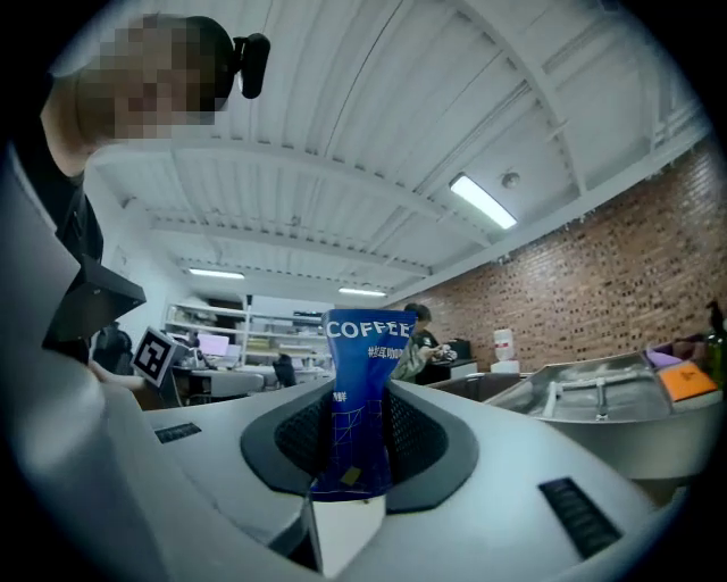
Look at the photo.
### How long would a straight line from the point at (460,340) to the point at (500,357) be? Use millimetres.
about 987mm

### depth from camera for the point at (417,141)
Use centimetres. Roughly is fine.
about 153cm

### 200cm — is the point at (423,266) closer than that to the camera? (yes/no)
no

